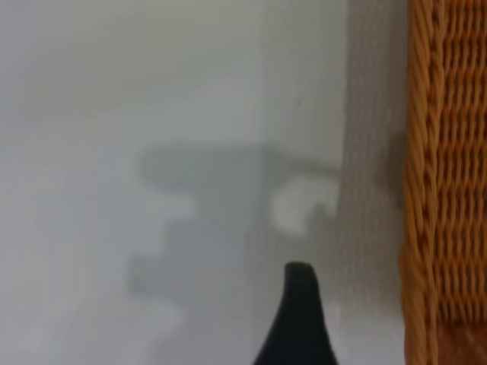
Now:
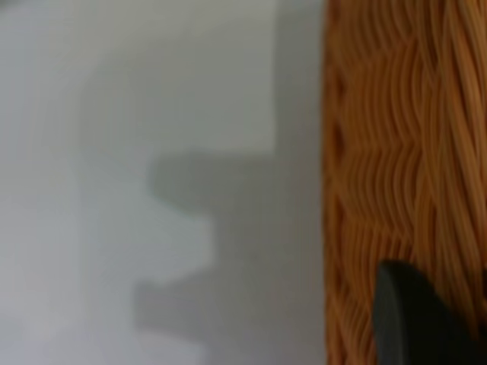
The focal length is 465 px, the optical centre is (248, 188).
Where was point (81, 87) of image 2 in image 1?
out of view
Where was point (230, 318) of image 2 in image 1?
[279, 161]
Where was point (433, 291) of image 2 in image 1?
on the gripper
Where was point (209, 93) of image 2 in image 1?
out of view
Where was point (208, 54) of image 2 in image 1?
out of view
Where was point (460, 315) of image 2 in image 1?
on the gripper
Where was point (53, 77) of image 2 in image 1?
out of view
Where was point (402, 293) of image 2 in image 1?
on the gripper
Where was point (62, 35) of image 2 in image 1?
out of view
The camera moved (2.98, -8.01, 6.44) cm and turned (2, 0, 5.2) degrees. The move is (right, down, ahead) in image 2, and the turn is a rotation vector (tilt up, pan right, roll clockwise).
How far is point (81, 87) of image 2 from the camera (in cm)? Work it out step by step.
Match in image 1: out of view, so can't triangulate
Depth ≈ 25.5 cm
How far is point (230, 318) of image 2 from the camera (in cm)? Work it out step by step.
Match in image 1: (279, 161)
Lens distortion: small
Without the rotation = (279, 161) rotated by (-2, 0, -5.2) degrees = (277, 175)
Parallax in y = 175 − 318 = -143 px
Pixels from centre = 175 − 188 = -13 px
Depth = (focal length × move down − pixels from centre × move ahead) / parallax = (465 × (-8.01) − (-13) × 6.44) / (-143) = (-3724.65 − (-83.72)) / (-143) = -3640.93 / (-143) = 25.5 cm
